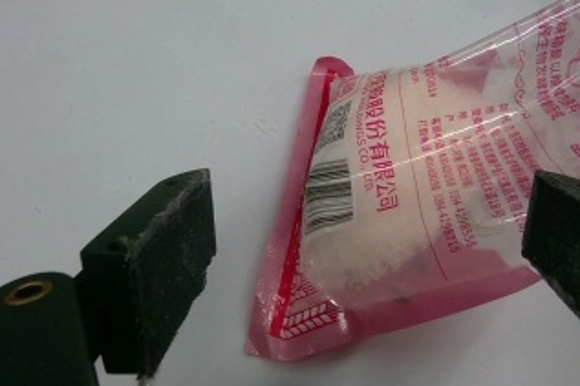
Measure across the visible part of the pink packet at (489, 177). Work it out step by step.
True size ≈ 9.0 cm
Endpoints: (453, 54), (521, 287)
Size in pixels = √((521 - 453)² + (287 - 54)²) = 243 px
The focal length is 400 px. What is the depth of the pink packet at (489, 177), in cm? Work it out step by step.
Distance from the camera = focal length · true size / size in pixels = 400 · 9.0 / 243 = 14.8 cm
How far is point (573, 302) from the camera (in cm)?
8.1
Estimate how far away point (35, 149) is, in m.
0.193
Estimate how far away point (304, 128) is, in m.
0.211
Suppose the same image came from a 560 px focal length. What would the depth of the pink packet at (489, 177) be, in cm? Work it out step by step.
Distance from the camera = focal length · true size / size in pixels = 560 · 9.0 / 243 = 20.7 cm
